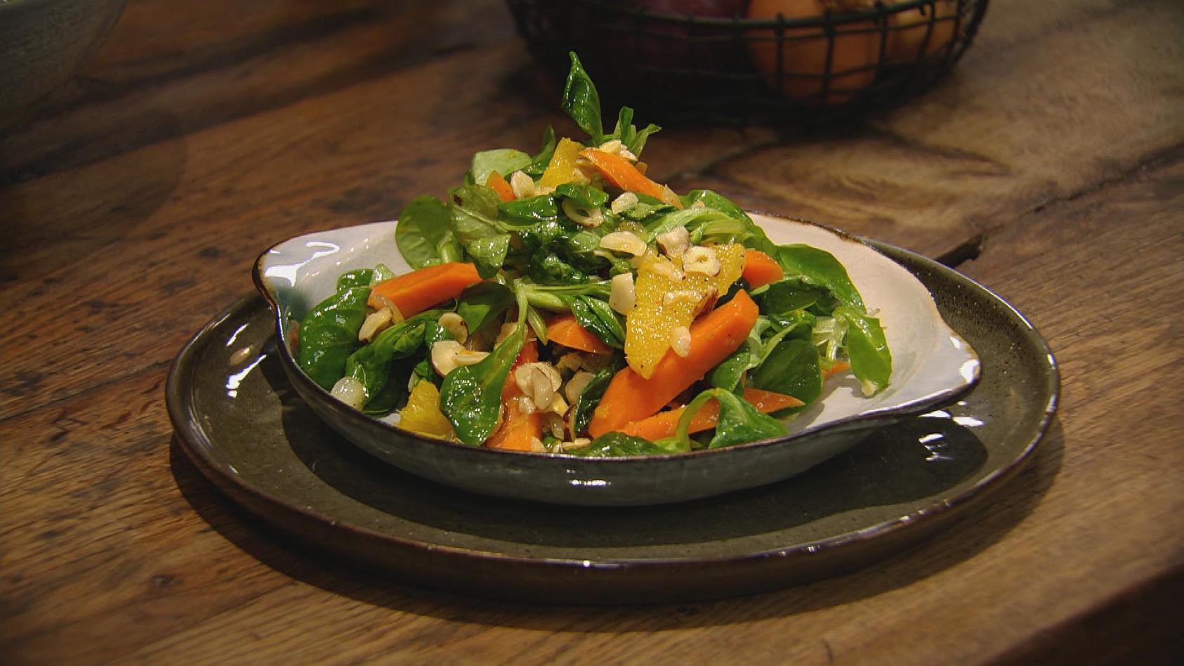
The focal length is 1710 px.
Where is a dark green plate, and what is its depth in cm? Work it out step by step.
Position in the image: (614, 542)
Edge pixels: (217, 485), (1027, 456)
Size in pixels = sqrt((1027 - 217)**2 + (485 - 456)**2) = 811 px
Real size ~ 24.4 cm
Depth = focal length * real size / size in pixels = 1710 * 24.4 / 811 = 51.4 cm
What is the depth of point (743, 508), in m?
0.509
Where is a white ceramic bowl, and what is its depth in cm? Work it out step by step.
Position in the image: (640, 474)
Edge pixels: (284, 367), (971, 386)
Size in pixels = sqrt((971 - 284)**2 + (386 - 367)**2) = 687 px
Real size ~ 20.5 cm
Depth = focal length * real size / size in pixels = 1710 * 20.5 / 687 = 51.0 cm
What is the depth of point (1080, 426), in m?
0.565
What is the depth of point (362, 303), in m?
0.568
